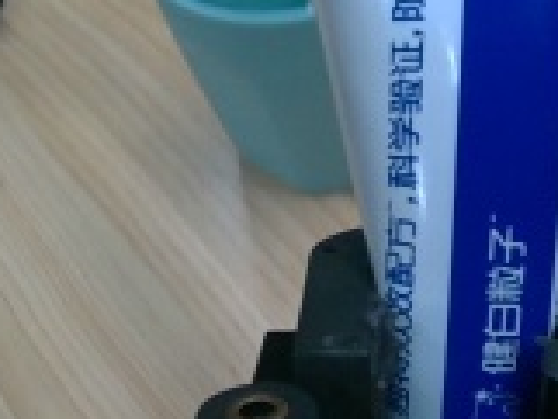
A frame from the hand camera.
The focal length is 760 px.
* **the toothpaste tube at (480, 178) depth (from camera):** 73mm
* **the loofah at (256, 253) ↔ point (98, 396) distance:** Not found
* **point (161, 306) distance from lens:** 284mm
